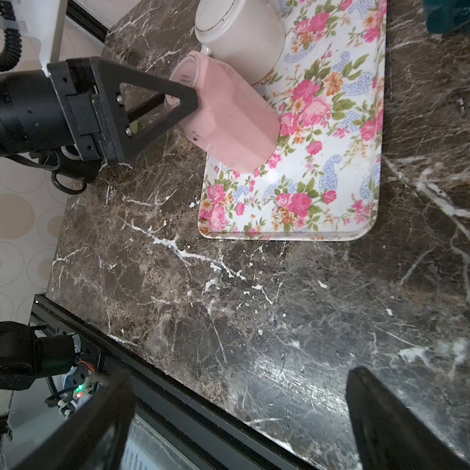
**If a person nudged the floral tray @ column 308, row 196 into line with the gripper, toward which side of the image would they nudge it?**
Left.

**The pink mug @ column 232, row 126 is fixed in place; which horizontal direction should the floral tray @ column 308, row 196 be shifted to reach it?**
Left.

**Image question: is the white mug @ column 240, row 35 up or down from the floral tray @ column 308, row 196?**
Up.

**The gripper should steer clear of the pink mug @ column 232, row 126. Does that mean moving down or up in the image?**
Down.

